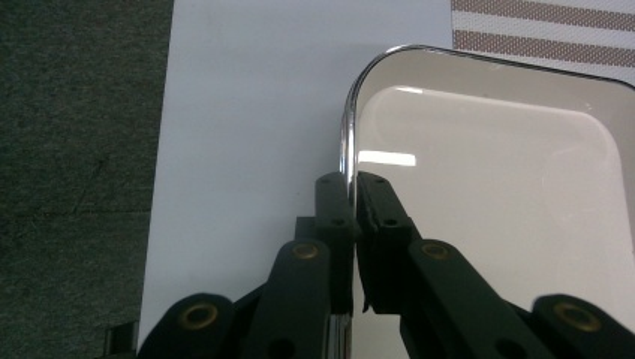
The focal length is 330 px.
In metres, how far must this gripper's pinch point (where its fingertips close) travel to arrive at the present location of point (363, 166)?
0.028

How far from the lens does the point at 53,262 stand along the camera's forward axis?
28.20 inches

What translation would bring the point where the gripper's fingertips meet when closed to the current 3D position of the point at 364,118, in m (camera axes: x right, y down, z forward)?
(0.011, -0.034, 0.028)

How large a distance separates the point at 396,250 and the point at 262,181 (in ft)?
0.265

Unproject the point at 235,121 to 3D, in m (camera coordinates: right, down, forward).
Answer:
(-0.037, -0.026, 0.148)

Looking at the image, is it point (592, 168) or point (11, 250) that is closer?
point (592, 168)

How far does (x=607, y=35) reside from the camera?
0.183 metres

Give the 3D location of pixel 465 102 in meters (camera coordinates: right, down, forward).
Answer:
(0.069, -0.036, 0.152)

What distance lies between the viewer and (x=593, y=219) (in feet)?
0.500

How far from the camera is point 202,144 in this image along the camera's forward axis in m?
0.144

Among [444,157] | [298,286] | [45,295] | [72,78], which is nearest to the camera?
[298,286]

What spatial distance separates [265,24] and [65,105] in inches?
33.19

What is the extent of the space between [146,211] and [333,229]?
0.781m

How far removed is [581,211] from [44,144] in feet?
3.192

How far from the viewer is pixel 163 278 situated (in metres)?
0.133

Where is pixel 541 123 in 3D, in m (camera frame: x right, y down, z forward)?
(0.110, -0.028, 0.158)

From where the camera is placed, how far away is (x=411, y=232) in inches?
3.08

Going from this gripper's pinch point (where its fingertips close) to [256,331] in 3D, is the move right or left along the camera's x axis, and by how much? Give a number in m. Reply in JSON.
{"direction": "left", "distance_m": 0.019}

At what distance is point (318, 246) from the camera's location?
74 millimetres

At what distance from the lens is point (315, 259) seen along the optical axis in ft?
0.229

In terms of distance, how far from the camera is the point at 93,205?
739 mm

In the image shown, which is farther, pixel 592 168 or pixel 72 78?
pixel 72 78

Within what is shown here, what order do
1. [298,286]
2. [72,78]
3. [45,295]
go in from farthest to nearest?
[72,78], [45,295], [298,286]

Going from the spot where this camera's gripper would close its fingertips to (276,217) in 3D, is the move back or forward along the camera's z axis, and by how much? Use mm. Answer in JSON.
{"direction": "forward", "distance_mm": 30}

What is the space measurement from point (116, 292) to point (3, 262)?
248 mm

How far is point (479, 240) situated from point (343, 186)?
0.255ft

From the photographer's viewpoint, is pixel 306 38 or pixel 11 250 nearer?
pixel 306 38
